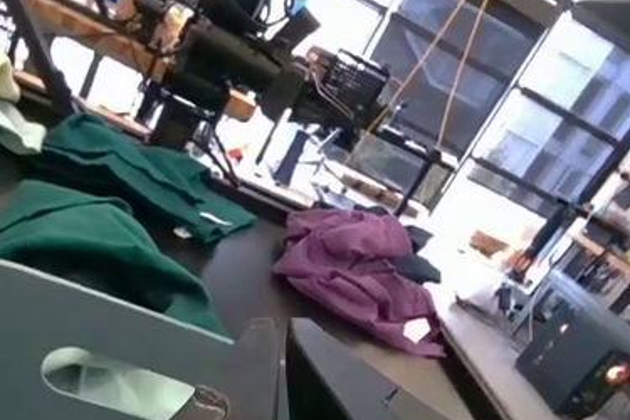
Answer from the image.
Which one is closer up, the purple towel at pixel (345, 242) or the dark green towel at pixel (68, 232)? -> The dark green towel
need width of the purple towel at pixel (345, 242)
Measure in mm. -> 201 millimeters
